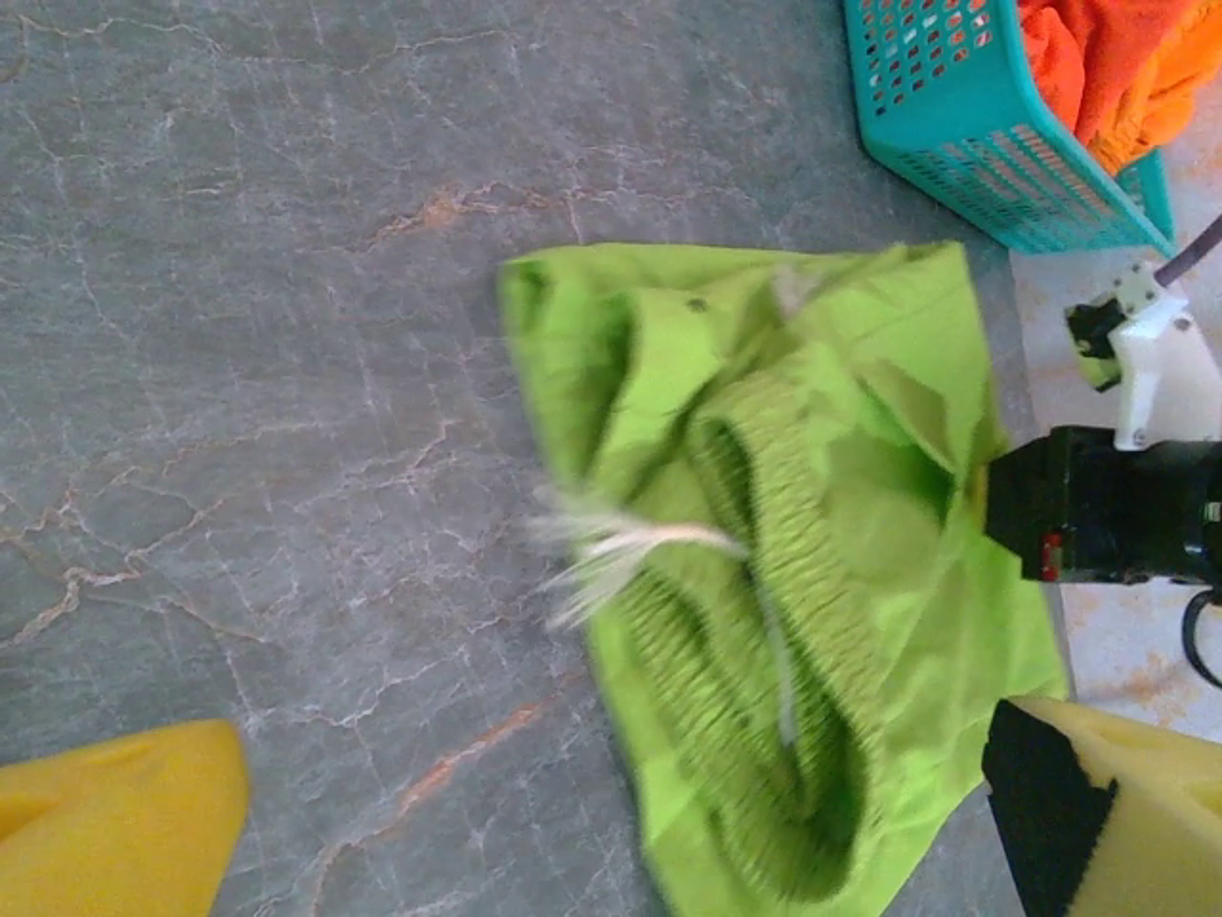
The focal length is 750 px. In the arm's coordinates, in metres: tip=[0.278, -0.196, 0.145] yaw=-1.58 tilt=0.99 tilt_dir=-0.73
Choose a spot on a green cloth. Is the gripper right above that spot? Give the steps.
Green cloth: pixel (871, 438)
Spot straight below the gripper: (244, 688)
Gap right in the image ≈ 0.246 m
Gap up in the image ≈ 0.097 m
Image right, in the arm's axes = (cos(yaw), sin(yaw)) = (cos(-1.58), sin(-1.58)) = (-0.009, -1.000)
Image up, in the arm's axes = (-sin(yaw), cos(yaw)) = (1.000, -0.009)
Move = gap right × image right + gap up × image up = 0.246 × (-0.009, -1.000) + 0.097 × (1.000, -0.009) = (0.095, -0.247) m
Target = tip + move = (0.278, -0.196) + (0.095, -0.247) = (0.373, -0.443) m
Length of the move = √(0.095² + (-0.247)²) = 0.265 m
Lined up (within 0.02 m)? 0.265 ≥ 0.02, so no
